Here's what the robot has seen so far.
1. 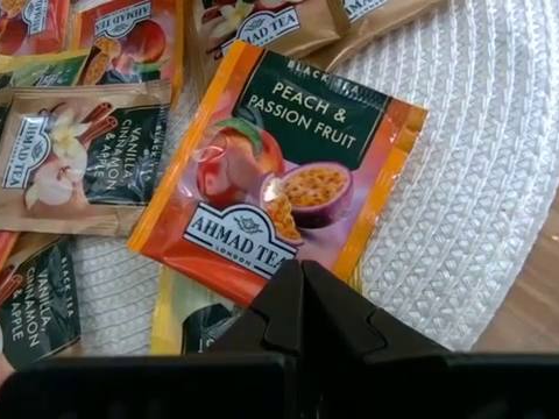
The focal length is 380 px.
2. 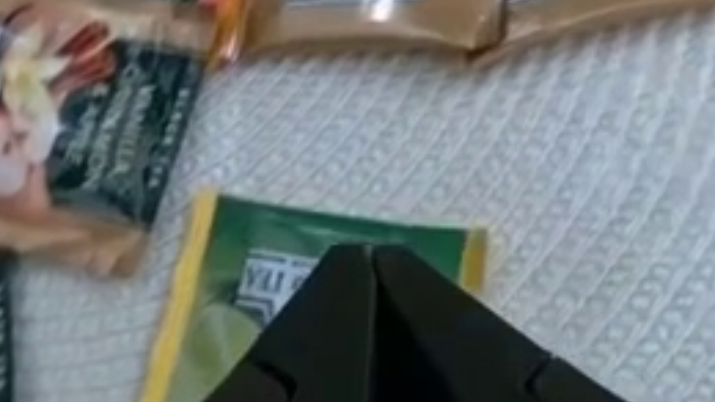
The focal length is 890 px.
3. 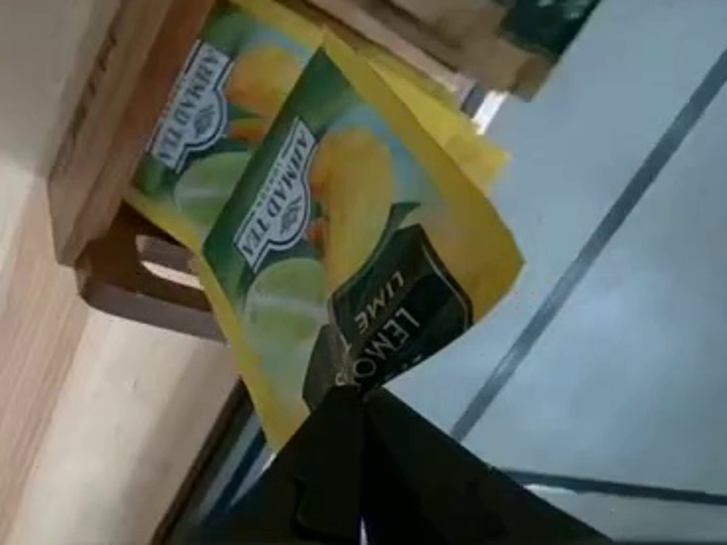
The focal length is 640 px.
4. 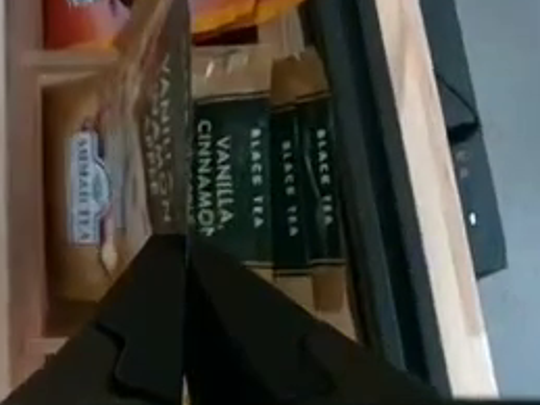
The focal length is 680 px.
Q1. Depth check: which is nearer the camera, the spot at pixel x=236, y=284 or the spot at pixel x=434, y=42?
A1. the spot at pixel x=236, y=284

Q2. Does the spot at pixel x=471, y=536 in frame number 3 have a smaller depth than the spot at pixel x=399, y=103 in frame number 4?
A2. yes

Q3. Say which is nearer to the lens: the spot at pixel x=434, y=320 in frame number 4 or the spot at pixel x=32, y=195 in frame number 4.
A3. the spot at pixel x=32, y=195 in frame number 4

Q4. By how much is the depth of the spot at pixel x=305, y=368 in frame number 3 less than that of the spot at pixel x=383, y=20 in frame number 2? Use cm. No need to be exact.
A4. 7 centimeters

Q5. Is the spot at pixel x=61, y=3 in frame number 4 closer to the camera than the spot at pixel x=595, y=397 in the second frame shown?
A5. no

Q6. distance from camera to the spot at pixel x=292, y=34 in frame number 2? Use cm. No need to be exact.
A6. around 20 centimeters

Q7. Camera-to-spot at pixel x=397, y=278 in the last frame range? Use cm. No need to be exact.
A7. around 23 centimeters

